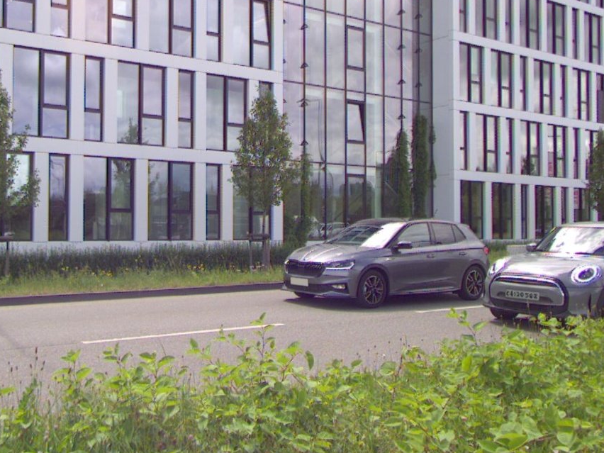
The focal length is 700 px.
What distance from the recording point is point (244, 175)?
78.5 feet

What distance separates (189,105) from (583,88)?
29.9 meters

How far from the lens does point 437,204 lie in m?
39.1

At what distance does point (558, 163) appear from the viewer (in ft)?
151

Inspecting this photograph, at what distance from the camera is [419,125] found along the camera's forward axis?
126ft

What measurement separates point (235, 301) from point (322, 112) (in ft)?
94.3

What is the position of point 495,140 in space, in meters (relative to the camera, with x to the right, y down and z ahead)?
(10.31, -4.59, 41.33)

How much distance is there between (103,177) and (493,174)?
23.9 m

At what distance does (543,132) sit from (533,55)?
172 inches

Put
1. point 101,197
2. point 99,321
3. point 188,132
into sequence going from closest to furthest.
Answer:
point 99,321 < point 101,197 < point 188,132

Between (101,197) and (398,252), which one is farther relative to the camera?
(101,197)

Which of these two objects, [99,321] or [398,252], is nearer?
[99,321]

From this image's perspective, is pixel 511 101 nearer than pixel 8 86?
No

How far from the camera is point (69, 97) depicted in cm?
2375

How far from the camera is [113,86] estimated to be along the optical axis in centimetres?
2498

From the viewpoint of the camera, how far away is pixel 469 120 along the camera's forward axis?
130ft

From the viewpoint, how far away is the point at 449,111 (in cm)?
3857

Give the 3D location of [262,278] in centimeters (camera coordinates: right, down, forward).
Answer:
(-81, 101, 1414)

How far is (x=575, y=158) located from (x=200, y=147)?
1101 inches

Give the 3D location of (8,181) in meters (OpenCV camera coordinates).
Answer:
(-7.68, -1.11, 17.35)

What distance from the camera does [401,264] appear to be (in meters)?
12.4

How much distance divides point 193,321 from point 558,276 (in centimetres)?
510

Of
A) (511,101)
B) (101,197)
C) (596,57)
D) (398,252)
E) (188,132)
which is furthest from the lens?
(596,57)
